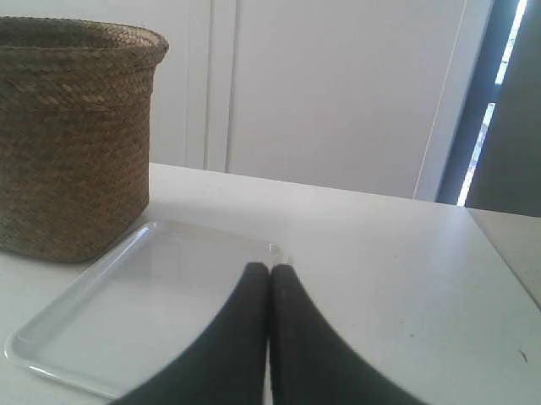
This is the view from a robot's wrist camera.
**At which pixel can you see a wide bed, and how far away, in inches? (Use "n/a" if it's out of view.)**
n/a

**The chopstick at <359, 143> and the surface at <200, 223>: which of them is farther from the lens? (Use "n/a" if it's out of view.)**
n/a

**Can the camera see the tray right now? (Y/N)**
Y.

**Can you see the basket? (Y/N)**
Y.

